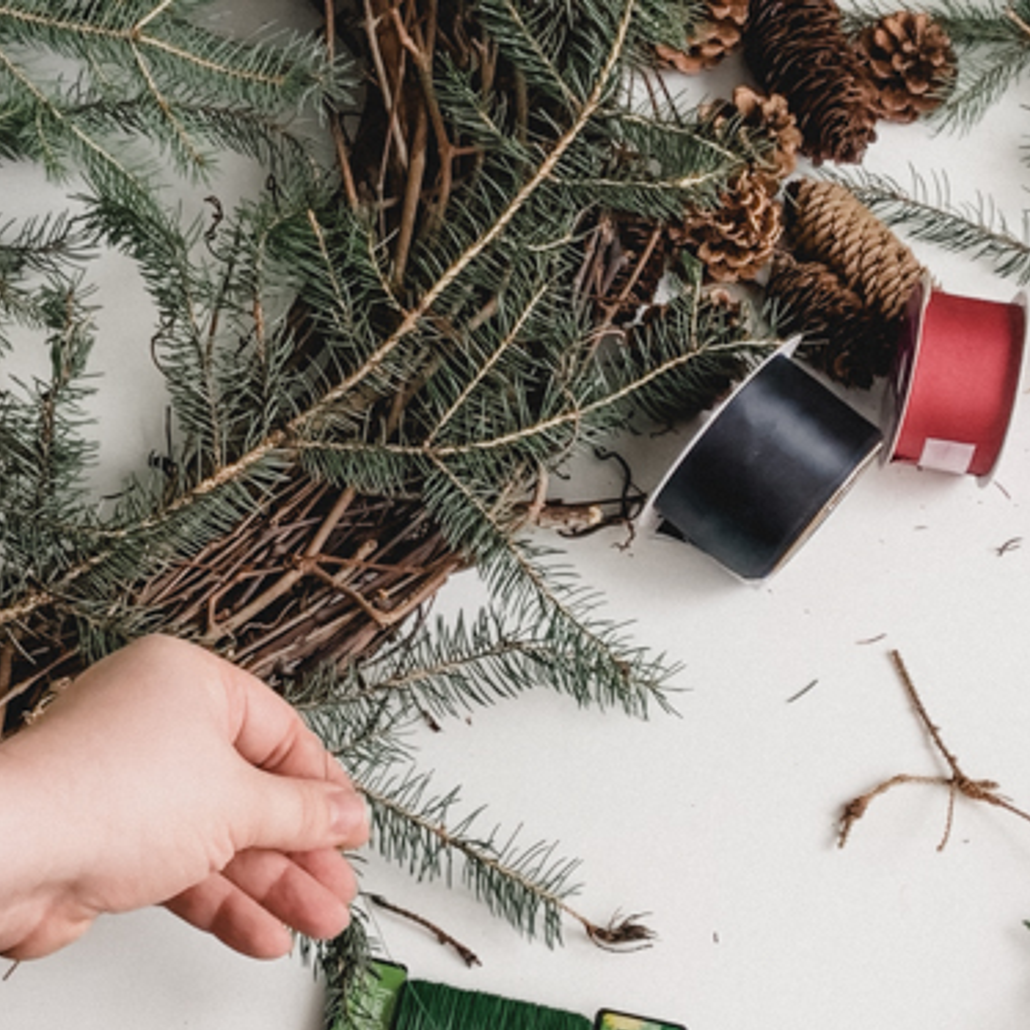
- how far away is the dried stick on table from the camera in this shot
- 58.9 cm
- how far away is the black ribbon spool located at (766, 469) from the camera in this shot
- 55.2 cm
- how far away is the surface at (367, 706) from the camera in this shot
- 56.8 cm
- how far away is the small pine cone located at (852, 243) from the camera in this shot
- 58.7 cm
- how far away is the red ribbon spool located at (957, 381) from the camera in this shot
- 56.5 cm
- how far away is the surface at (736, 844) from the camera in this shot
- 59.1 cm
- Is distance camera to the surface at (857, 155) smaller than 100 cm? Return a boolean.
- true
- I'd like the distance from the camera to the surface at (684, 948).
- 58.7 cm
